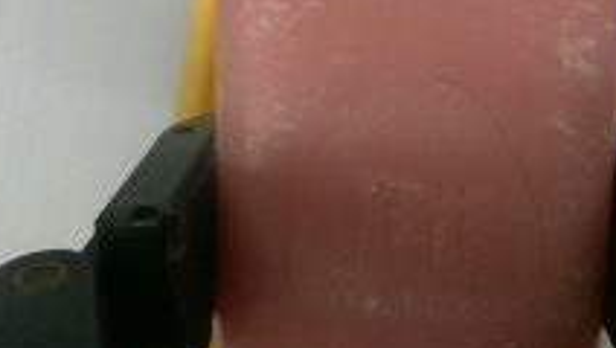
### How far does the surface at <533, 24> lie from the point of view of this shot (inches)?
2.5 in.

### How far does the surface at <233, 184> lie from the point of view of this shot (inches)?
3.2 in.

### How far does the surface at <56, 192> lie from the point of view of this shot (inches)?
7.0 in.

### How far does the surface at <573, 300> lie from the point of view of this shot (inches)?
2.8 in.

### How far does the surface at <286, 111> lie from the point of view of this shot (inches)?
2.8 in.

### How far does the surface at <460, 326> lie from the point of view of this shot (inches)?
2.8 in.

